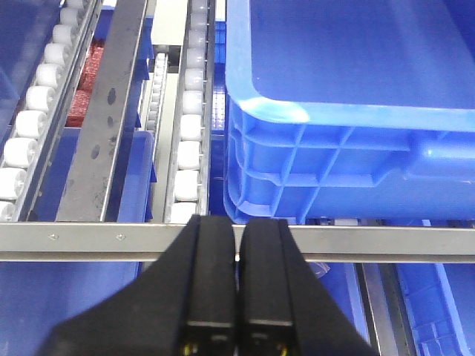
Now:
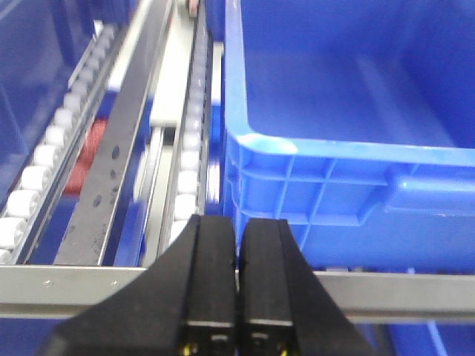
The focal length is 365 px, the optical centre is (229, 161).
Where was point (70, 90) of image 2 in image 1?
[58, 18]
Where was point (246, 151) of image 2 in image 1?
[249, 117]
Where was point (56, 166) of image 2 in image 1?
[52, 108]
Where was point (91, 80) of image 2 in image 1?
[81, 7]
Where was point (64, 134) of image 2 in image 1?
[56, 73]
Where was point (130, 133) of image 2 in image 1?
[126, 72]
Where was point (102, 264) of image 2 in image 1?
[104, 220]
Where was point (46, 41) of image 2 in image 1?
out of view
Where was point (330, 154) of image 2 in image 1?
[347, 122]
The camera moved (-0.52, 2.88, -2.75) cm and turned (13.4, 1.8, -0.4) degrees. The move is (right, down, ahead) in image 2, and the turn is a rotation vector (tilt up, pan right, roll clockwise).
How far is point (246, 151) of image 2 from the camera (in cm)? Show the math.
In image 1: (249, 117)
Lens distortion: small
With the camera's turn undone = (249, 117) rotated by (-13.4, -1.8, 0.4) degrees = (237, 203)
Disparity in y = 203 − 151 = 52 px
Pixels from centre = 203 − 161 = 42 px
Depth = (focal length × move down − pixels from centre × move ahead) ÷ disparity = (365 × 2.88 − 42 × (-2.75)) ÷ 52 = (1051.2 − (-115.5)) ÷ 52 = 1166.7 ÷ 52 = 22.4 cm
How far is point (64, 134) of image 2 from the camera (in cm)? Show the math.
In image 1: (56, 73)
Lens distortion: small
With the camera's turn undone = (56, 73) rotated by (-13.4, -1.8, 0.4) degrees = (47, 158)
Disparity in y = 158 − 134 = 24 px
Pixels from centre = 158 − 161 = -3 px
Depth = (focal length × move down − pixels from centre × move ahead) ÷ disparity = (365 × 2.88 − (-3) × (-2.75)) ÷ 24 = (1051.2 − 8.25) ÷ 24 = 1042.95 ÷ 24 = 43.5 cm
